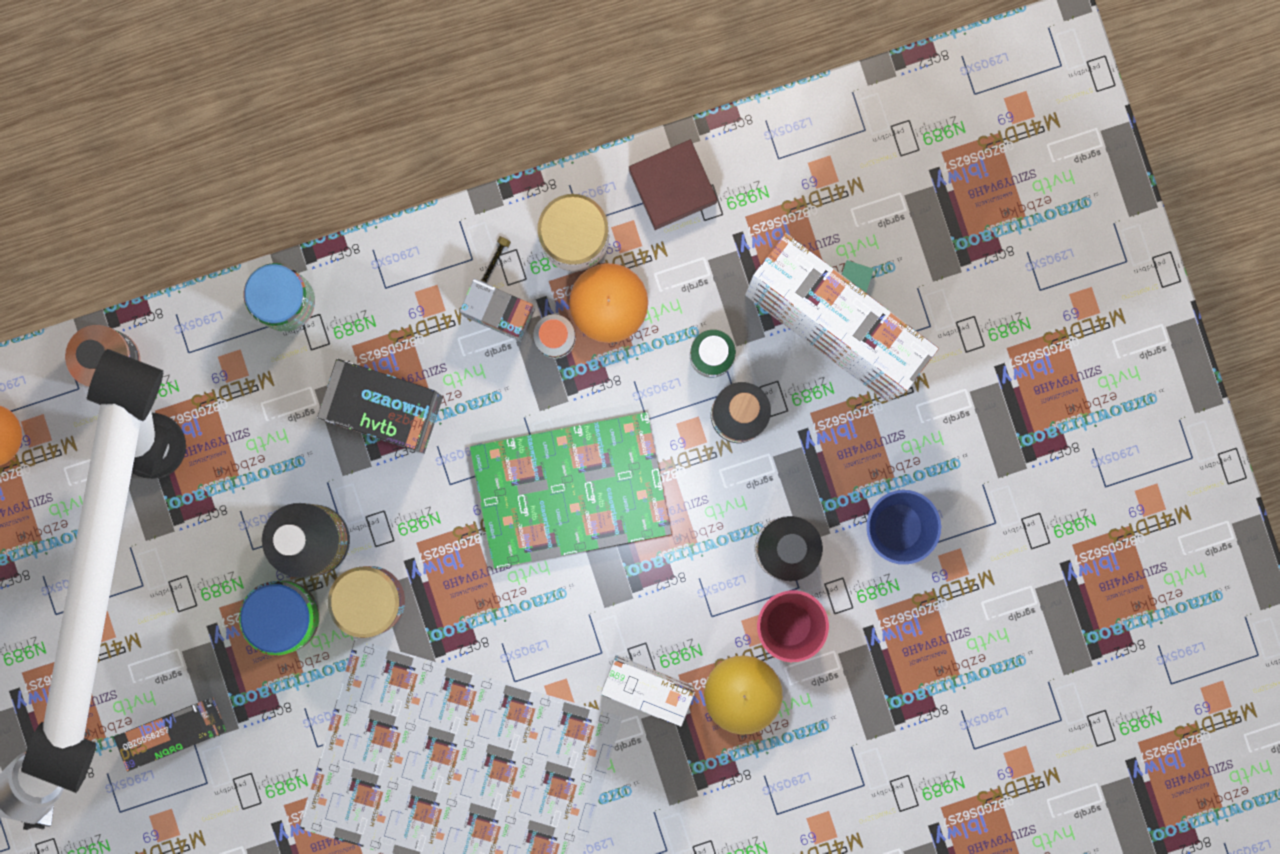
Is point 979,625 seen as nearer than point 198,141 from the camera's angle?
Yes

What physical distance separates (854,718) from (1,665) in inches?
35.80

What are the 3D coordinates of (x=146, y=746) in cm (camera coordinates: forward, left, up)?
(389.2, 50.2, -32.5)

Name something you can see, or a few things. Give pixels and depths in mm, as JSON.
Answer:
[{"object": "jar", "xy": [279, 297], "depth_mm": 3950}, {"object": "box", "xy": [648, 690], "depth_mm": 3890}]

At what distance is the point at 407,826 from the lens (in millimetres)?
4069

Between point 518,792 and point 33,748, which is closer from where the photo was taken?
point 33,748

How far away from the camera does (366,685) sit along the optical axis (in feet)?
13.36

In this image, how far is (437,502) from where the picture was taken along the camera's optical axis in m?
4.08

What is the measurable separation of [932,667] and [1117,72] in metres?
0.67

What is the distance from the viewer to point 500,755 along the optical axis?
4.07 m

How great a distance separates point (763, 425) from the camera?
3.93 meters

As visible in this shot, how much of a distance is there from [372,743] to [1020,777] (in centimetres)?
69.0

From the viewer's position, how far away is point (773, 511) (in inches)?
160.59

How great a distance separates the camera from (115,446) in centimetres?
370.2

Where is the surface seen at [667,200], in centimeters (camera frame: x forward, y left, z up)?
(403.6, -2.9, 23.9)

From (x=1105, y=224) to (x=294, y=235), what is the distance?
1.12 m

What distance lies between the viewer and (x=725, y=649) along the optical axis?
13.368ft
